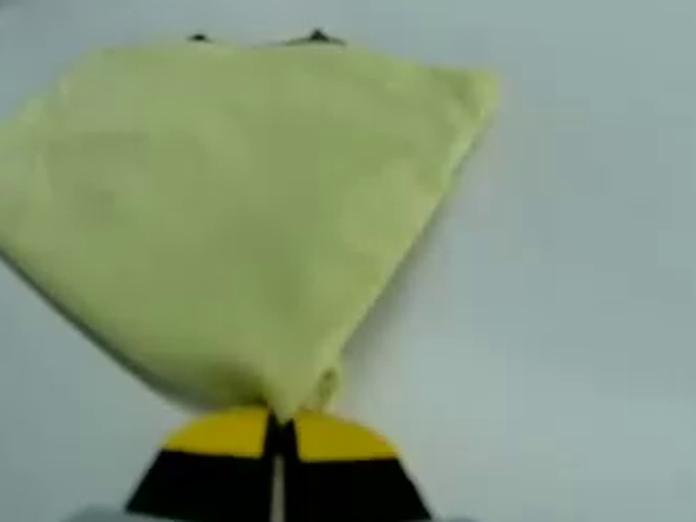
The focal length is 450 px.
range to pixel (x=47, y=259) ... 16.6 centimeters.
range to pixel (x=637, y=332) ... 12.9 centimeters.
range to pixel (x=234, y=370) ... 12.6 centimeters.
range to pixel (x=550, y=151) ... 18.8 centimeters.
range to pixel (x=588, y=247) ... 15.4 centimeters.
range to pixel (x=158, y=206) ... 17.7 centimeters.
